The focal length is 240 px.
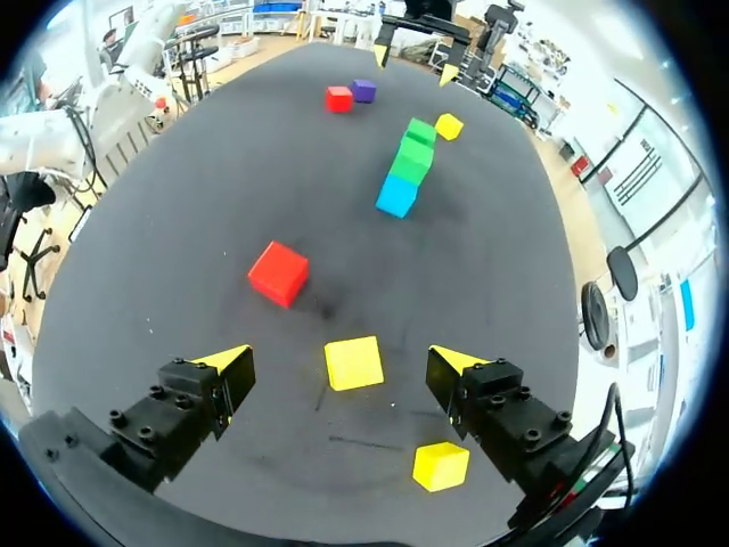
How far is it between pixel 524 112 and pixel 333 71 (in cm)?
431.7

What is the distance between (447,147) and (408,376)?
1.025 ft

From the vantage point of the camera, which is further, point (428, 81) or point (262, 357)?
point (428, 81)

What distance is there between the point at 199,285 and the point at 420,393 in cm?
19.4

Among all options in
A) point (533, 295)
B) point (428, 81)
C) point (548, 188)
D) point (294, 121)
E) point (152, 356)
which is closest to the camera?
point (152, 356)

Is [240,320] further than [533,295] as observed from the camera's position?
No

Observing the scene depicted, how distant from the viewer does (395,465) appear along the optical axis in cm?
13.4

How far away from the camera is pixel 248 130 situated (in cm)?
24.9

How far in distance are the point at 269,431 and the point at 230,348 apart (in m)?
0.067

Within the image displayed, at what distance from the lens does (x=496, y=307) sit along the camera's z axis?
0.208 m

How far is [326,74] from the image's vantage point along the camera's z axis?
0.356 meters

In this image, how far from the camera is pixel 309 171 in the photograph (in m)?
0.234

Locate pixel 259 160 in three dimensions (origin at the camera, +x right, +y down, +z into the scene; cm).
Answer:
(-9.7, -11.4, 23.0)

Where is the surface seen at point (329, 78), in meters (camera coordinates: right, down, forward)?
(-0.036, -0.349, 0.348)

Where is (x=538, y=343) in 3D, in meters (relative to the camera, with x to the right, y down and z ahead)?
(0.215, 0.089, 0.200)

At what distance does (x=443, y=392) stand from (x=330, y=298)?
0.117 meters

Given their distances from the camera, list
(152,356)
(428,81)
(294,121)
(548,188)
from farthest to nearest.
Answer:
(428,81) > (548,188) > (294,121) > (152,356)

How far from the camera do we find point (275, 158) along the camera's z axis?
0.767 ft

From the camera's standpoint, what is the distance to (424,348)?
0.588ft

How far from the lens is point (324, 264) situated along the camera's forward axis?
0.194 metres

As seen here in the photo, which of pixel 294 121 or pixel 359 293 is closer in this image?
pixel 359 293

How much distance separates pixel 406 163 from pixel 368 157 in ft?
0.277

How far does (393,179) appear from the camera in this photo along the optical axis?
20.4 centimetres
